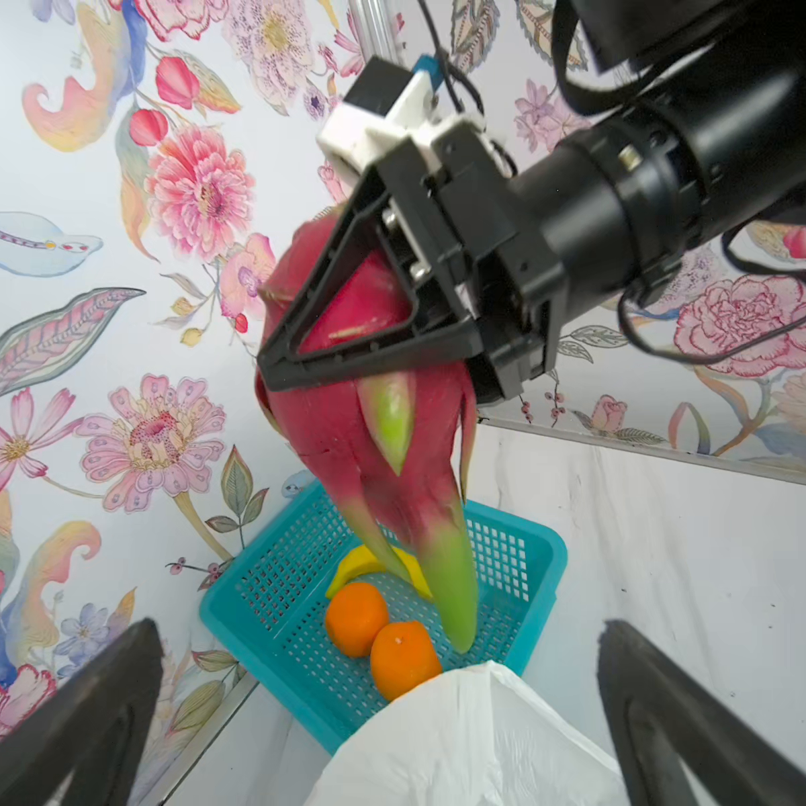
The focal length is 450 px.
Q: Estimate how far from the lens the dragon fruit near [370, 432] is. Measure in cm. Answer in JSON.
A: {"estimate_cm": 17.2}
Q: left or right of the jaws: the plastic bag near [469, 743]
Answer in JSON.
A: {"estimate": "right"}
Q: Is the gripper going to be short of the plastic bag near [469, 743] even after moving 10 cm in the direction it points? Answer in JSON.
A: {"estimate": false}
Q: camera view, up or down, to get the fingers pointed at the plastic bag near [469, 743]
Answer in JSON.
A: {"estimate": "down"}
